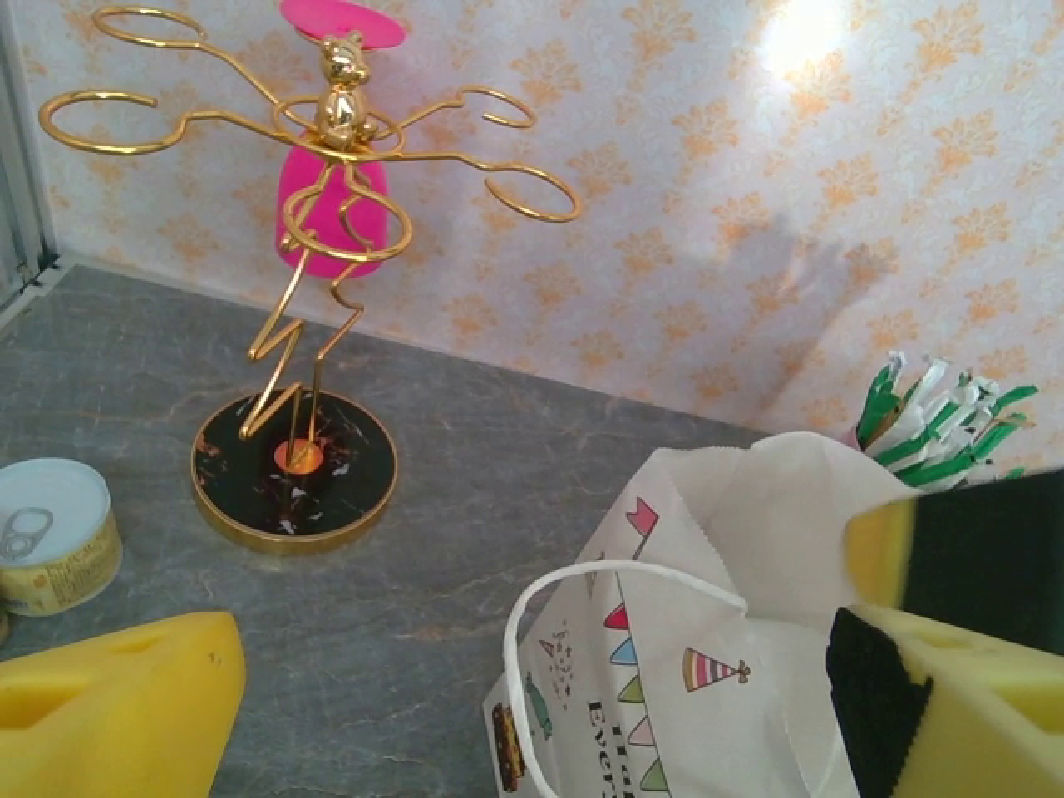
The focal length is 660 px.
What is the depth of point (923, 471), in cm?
47.2
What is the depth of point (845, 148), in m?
0.56
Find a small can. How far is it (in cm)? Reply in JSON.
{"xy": [60, 547], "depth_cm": 37.1}
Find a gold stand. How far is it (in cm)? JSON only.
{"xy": [293, 464], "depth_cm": 50.6}
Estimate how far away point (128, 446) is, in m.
0.50
